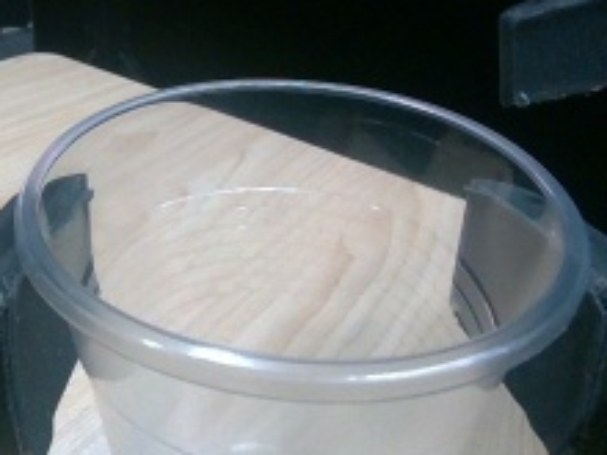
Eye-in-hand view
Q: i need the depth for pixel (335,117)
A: 10.7 centimetres.
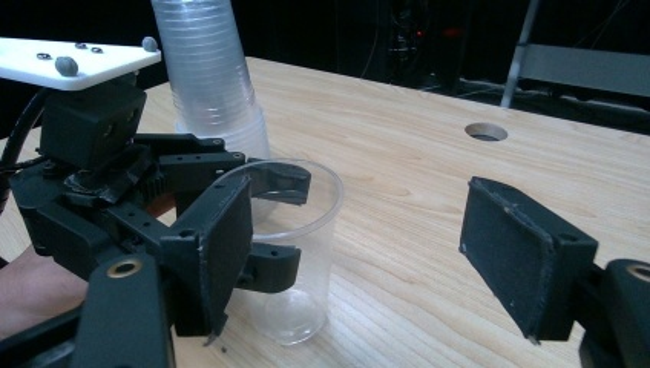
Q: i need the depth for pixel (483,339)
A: 20.6 centimetres.
